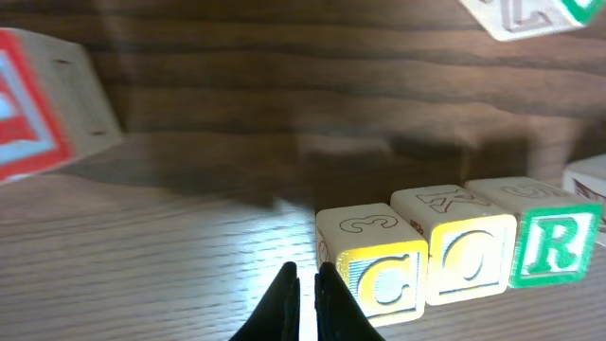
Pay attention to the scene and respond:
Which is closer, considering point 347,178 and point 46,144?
point 46,144

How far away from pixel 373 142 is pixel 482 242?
0.159 ft

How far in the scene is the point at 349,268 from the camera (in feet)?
0.301

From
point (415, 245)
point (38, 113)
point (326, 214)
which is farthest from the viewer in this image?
point (326, 214)

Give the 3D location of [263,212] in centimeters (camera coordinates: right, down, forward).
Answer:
(-1.5, 1.5, 11.4)

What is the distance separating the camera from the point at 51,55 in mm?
74

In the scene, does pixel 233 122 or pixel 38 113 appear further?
pixel 233 122

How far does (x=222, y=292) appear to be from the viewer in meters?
0.120

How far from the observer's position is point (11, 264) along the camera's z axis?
105 millimetres

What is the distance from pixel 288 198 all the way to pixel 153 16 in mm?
73

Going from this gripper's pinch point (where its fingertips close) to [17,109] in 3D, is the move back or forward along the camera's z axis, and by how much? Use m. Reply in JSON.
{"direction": "back", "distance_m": 0.029}

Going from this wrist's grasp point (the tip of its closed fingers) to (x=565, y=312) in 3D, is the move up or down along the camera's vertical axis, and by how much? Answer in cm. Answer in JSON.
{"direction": "down", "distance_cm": 3.8}

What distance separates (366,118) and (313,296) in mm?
75

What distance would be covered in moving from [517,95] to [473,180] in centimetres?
3.7

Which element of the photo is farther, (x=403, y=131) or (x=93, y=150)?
(x=403, y=131)

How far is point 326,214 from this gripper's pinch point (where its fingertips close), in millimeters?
27

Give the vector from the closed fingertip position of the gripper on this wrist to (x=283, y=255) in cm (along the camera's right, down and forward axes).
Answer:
(-0.8, -0.1, 2.5)

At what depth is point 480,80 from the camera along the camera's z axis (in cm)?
11.4

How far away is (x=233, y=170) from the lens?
10.8cm

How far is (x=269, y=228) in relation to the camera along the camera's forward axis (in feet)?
0.382

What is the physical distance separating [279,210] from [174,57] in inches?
2.46

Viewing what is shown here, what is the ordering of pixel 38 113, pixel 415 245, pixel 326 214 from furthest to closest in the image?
pixel 326 214 → pixel 415 245 → pixel 38 113

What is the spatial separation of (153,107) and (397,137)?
0.085m

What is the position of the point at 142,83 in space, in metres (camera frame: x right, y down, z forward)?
(-0.051, -0.027, 0.096)

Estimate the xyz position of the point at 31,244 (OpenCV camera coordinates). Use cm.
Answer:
(-9.3, 2.5, 10.4)

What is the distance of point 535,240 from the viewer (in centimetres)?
10.0

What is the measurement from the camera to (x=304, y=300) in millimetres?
128
